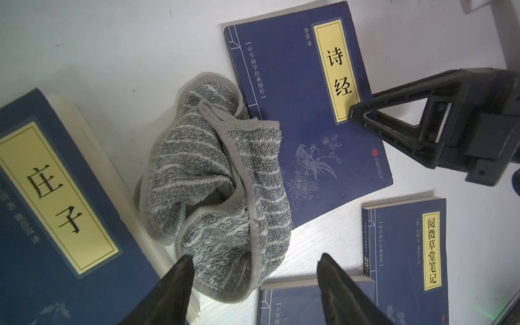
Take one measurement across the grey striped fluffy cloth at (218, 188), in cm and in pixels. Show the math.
Real size ≈ 12.1 cm
Opposite edges: (151, 153), (291, 226)
Size in the image = √((291 - 151)² + (226 - 153)²) = 158 px
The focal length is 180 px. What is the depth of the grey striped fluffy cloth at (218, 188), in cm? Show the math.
Depth = focal length × real size / size in the image = 180 × 12.1 / 158 = 13.8 cm
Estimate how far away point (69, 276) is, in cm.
12.0
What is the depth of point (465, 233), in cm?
27.6
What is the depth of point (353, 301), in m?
0.064
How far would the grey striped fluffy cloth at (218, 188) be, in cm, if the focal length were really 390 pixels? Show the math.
Depth = focal length × real size / size in the image = 390 × 12.1 / 158 = 29.9 cm
